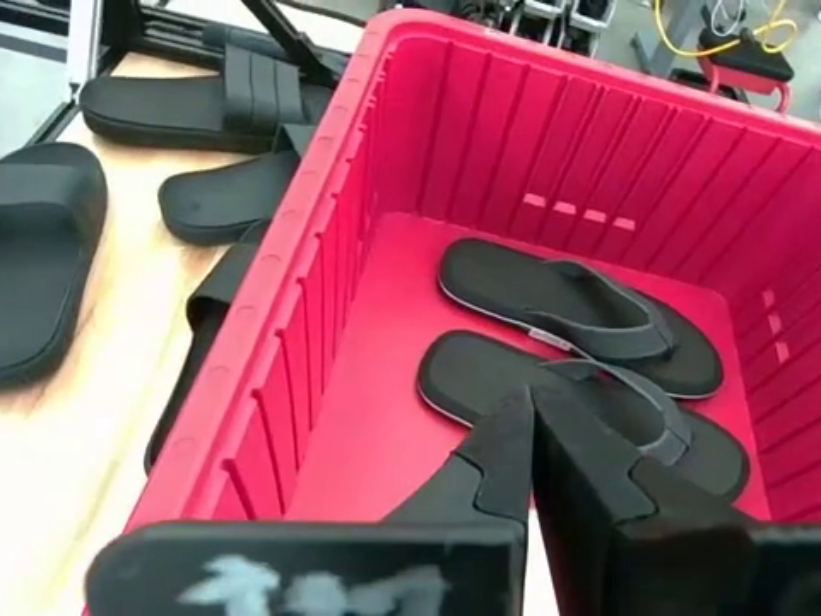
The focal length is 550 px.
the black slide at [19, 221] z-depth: 43.0 centimeters
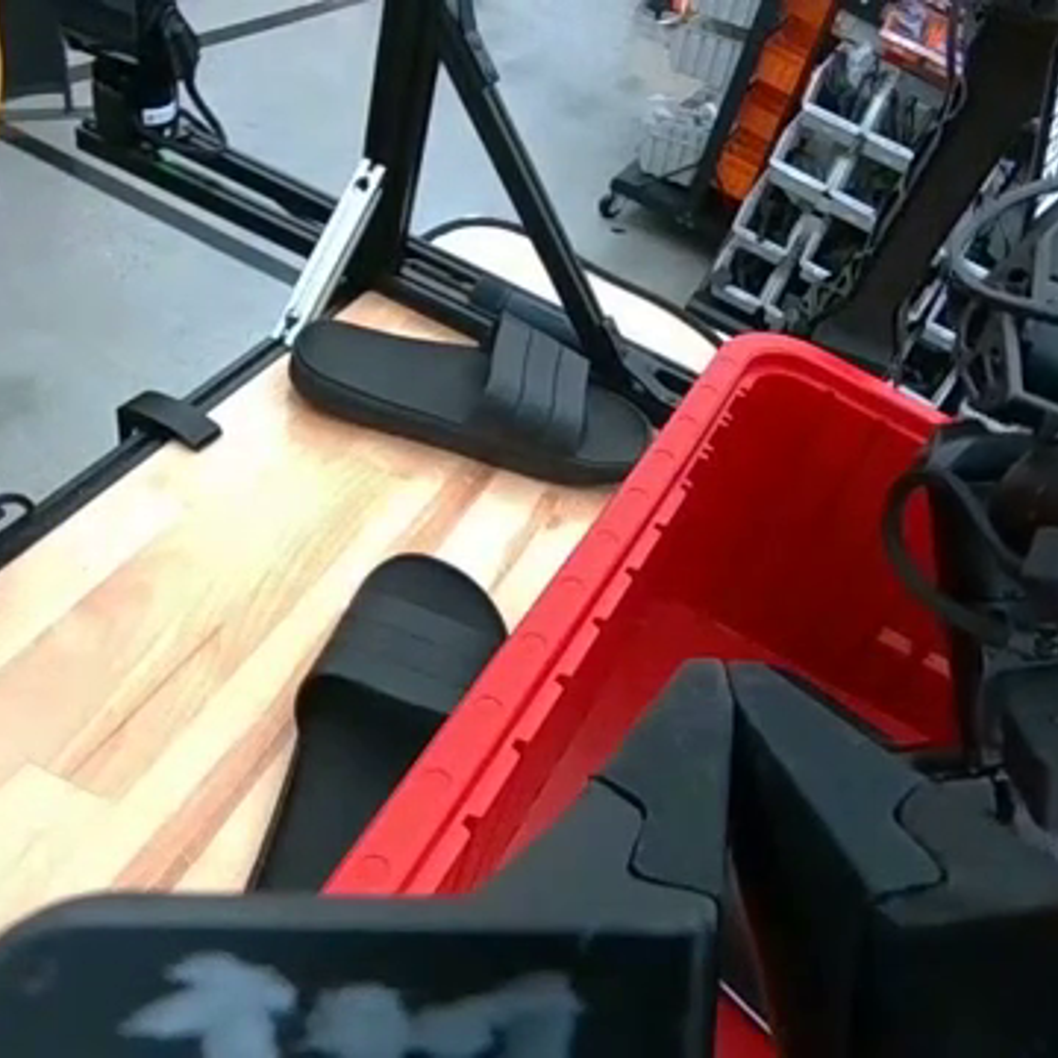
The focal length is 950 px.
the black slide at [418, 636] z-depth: 49.2 centimeters
